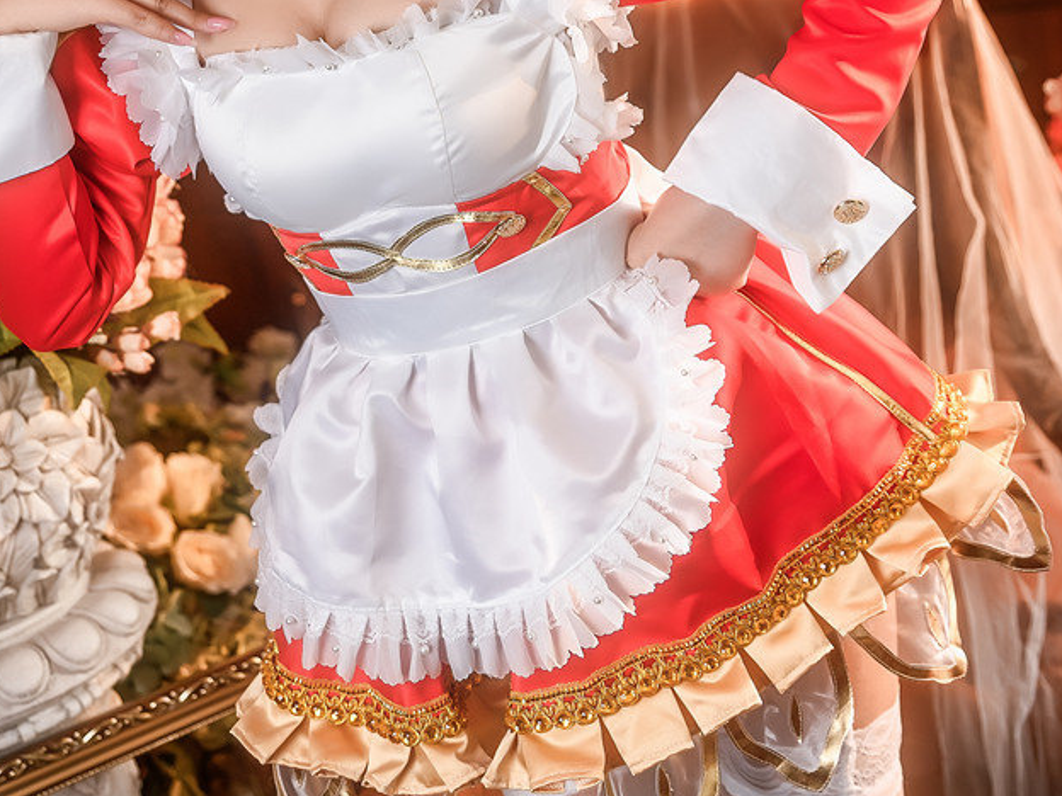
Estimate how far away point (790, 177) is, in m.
1.44
